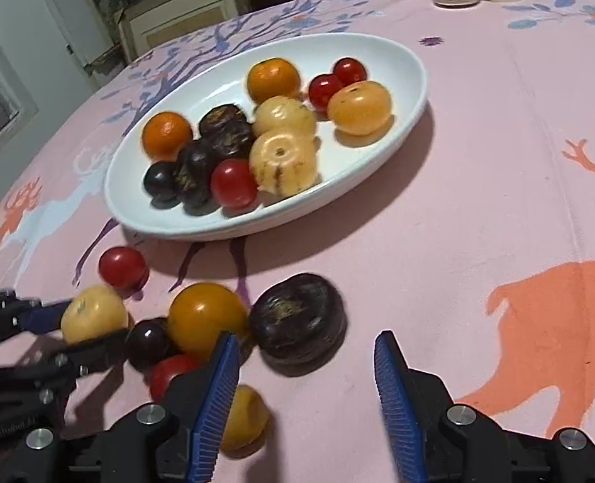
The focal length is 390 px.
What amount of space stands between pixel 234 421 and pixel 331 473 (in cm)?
4.2

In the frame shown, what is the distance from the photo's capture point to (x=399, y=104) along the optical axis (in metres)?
0.25

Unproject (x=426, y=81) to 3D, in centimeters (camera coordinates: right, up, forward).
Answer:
(8.2, 10.4, 22.5)

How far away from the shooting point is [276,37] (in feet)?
1.61

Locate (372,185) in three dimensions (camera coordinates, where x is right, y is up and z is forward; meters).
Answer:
(0.045, 0.034, 0.229)

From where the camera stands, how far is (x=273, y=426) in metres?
0.15

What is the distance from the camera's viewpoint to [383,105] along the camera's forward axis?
0.762 feet

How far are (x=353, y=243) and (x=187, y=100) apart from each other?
9.90 inches

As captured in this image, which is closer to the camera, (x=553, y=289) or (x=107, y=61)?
(x=553, y=289)

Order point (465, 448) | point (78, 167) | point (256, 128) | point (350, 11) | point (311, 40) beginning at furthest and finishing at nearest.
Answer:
point (350, 11)
point (78, 167)
point (311, 40)
point (256, 128)
point (465, 448)

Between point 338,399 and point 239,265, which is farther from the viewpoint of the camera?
point 239,265

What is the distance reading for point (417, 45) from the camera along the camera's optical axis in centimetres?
35.0

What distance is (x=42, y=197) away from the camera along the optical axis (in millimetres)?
391

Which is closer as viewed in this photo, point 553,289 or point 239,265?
point 553,289

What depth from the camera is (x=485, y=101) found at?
251 mm

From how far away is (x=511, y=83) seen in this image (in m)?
0.26

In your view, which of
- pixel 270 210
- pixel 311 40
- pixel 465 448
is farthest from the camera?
pixel 311 40

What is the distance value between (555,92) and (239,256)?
26.1cm

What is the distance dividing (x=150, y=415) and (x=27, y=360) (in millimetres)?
228

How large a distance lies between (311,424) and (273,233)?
4.54 inches

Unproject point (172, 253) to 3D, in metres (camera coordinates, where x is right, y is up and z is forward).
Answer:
(-0.082, -0.008, 0.247)

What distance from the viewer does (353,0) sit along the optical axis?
51.5 cm

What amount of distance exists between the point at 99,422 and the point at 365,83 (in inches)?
10.36
